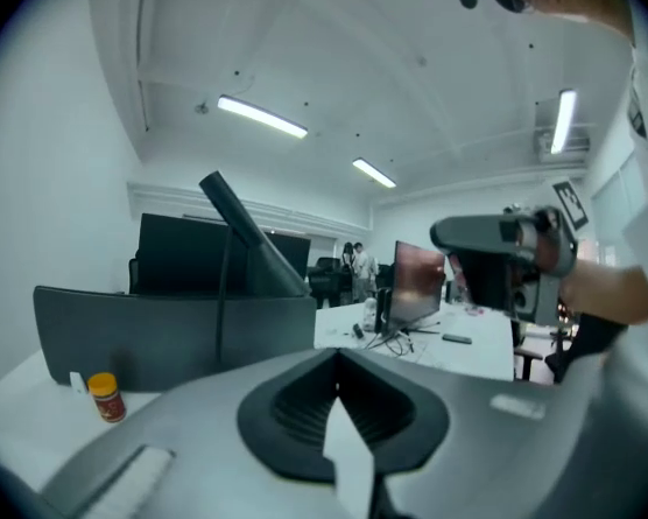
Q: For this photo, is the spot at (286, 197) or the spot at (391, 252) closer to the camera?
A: Closer: the spot at (286, 197)
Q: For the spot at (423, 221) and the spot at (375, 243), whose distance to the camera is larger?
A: That's the spot at (375, 243).
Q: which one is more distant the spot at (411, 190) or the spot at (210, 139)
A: The spot at (411, 190) is further.
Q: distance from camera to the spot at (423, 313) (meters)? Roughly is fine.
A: Estimated at 0.9 m.
